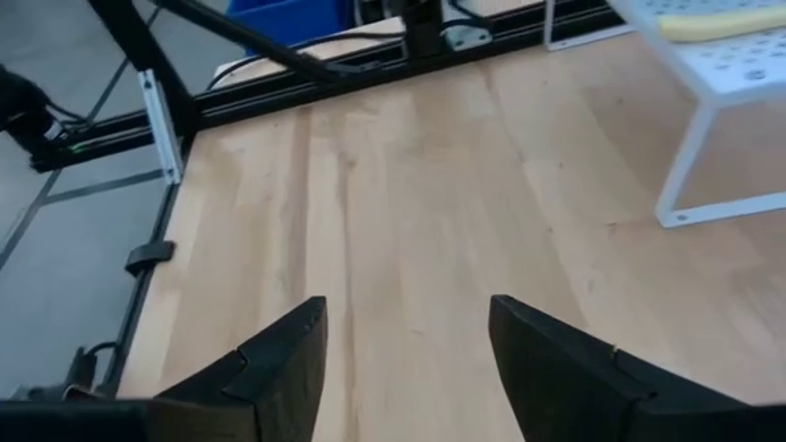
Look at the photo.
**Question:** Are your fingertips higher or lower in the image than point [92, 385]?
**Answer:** higher

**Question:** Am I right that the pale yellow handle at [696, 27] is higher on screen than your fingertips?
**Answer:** yes

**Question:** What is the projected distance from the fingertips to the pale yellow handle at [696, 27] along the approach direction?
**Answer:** 22.5 centimetres

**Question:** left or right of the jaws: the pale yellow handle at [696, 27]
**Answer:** right

